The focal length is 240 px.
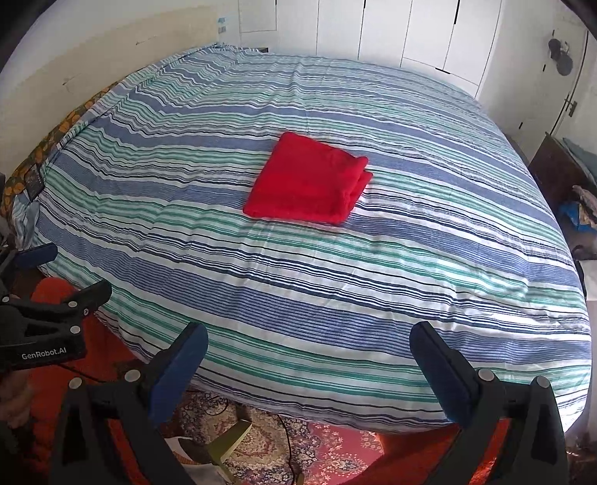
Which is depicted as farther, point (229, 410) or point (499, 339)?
point (229, 410)

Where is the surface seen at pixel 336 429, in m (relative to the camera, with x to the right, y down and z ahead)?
(0.107, 0.550, 0.540)

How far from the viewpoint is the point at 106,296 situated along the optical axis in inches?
5.24

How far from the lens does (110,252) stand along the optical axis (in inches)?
14.13

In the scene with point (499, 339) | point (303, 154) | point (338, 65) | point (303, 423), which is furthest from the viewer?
point (338, 65)

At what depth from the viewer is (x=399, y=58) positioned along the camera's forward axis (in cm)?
146.3

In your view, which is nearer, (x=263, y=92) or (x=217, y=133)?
(x=217, y=133)

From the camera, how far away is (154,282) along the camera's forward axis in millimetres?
326

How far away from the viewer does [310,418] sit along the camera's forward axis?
23.8 cm

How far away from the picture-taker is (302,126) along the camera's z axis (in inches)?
23.52

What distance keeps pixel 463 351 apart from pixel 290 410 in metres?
0.251

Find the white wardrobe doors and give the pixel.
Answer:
(381, 21)

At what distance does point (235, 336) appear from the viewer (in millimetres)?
276

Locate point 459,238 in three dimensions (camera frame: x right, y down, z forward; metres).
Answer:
(0.300, -0.012, 0.377)

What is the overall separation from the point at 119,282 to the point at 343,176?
446 millimetres

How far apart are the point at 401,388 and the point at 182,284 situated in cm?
33.0

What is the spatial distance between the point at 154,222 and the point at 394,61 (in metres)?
2.169

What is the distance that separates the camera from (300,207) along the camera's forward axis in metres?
0.408
